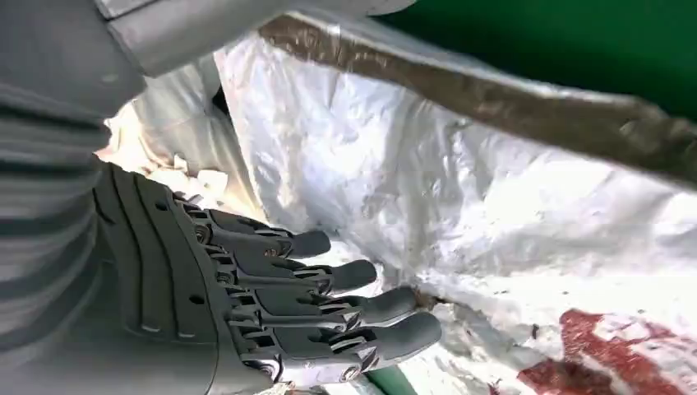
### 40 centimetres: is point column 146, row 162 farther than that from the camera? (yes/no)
yes

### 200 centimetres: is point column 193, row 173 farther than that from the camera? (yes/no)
no

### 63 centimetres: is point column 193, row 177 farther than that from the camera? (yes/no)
yes

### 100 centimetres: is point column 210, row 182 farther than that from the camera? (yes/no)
no

